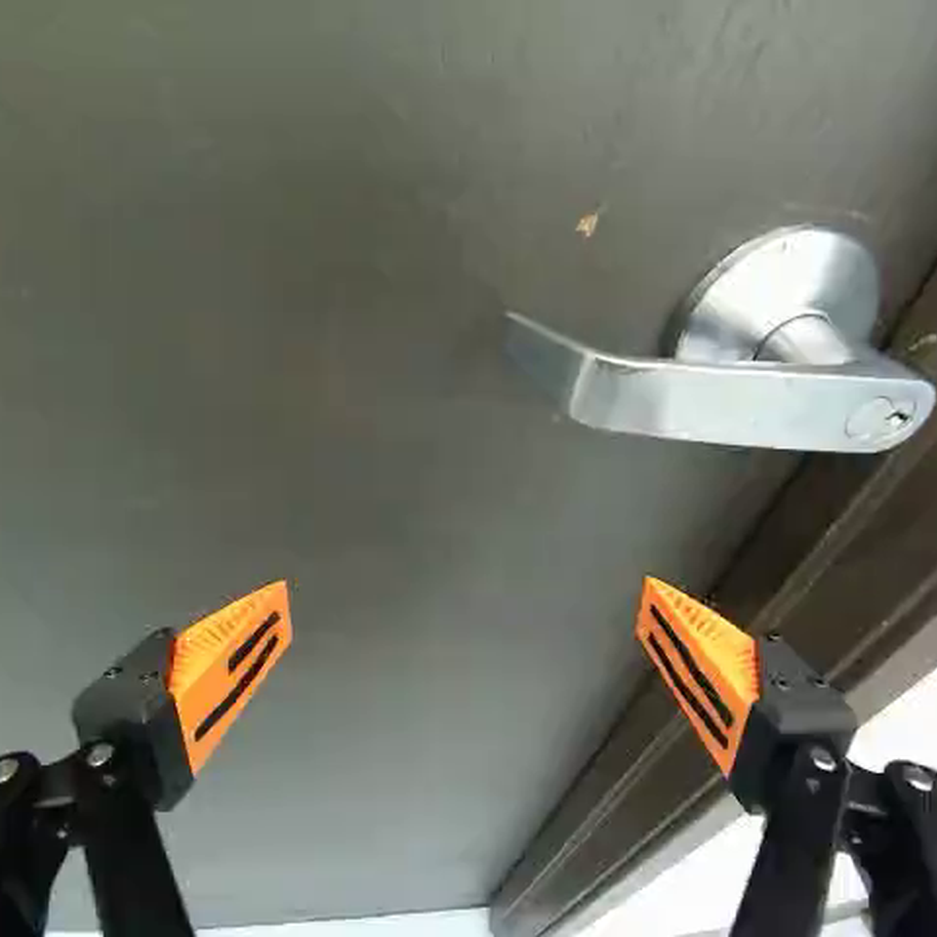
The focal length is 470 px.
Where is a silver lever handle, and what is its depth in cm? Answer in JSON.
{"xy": [772, 369], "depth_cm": 13.9}
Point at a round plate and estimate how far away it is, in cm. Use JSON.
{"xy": [793, 272], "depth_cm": 17.9}
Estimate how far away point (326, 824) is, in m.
0.48
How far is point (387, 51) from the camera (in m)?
0.14
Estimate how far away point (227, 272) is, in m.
0.17
